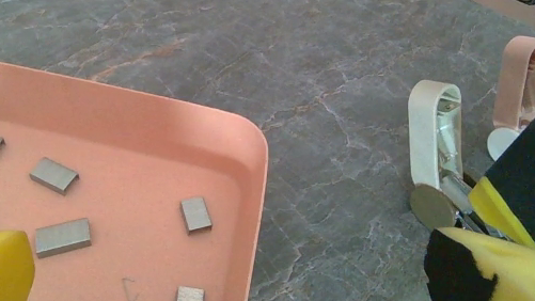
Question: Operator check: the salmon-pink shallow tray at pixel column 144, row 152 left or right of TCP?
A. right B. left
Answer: B.

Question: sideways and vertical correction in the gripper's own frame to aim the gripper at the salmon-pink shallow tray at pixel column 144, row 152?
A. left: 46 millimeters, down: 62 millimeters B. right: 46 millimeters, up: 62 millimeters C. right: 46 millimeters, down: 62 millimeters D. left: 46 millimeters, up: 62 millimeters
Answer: A.

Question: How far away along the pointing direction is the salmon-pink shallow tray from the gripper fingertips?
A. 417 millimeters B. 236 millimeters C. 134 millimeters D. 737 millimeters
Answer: C.

